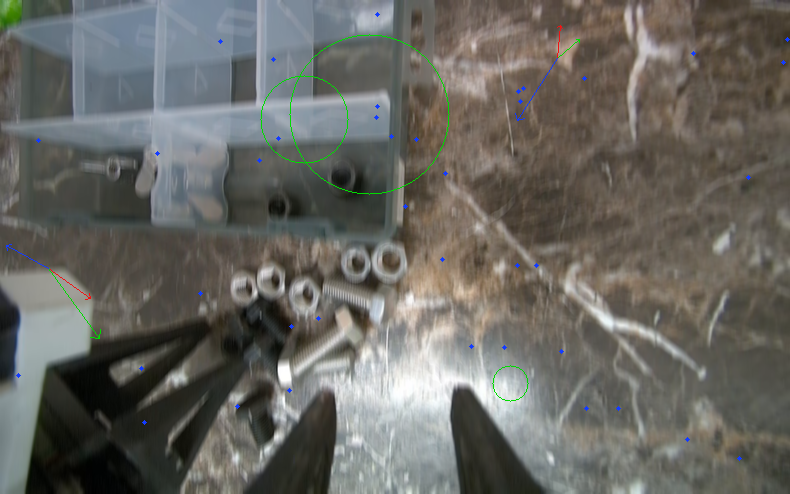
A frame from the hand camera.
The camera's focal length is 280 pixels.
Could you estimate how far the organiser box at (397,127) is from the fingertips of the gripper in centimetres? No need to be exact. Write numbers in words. twelve centimetres
